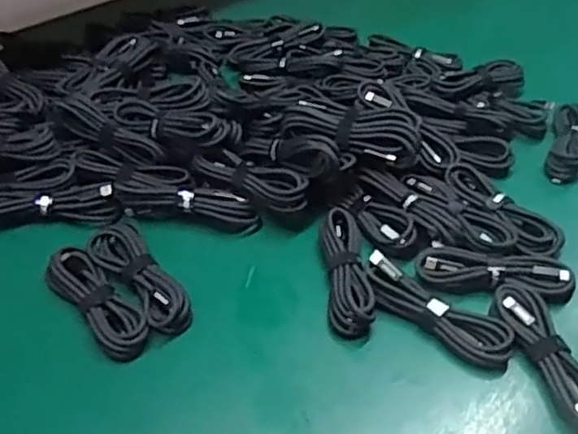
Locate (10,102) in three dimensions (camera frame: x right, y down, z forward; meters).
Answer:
(-0.258, -0.106, 0.609)

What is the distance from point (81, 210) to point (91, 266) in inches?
2.79

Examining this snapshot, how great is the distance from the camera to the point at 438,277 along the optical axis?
17.88 inches

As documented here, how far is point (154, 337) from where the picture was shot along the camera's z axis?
432mm

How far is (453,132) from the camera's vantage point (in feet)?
1.926

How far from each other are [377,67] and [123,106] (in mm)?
266

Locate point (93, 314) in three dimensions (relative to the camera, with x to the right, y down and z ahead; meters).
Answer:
(-0.132, 0.067, 0.440)

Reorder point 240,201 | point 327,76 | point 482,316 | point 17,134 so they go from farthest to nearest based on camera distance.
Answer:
point 327,76, point 17,134, point 240,201, point 482,316

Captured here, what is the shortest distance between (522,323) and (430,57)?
0.373m

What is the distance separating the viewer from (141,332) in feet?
1.402

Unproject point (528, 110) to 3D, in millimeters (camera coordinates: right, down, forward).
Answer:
(228, -101, 603)

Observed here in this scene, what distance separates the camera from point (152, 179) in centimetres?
55.8

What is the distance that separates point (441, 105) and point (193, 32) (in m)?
0.314

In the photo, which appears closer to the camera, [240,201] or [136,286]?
[136,286]

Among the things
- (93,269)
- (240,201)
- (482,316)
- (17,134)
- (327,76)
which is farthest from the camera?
(327,76)

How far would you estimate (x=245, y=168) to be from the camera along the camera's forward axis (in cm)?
52.2

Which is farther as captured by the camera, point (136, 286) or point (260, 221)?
point (260, 221)

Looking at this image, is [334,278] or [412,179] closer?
[334,278]

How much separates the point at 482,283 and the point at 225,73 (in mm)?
377

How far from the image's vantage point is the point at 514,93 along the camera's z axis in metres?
0.663

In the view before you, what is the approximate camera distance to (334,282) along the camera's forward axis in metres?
0.453

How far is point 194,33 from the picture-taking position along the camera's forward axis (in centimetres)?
75.3

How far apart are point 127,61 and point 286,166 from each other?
24.5cm
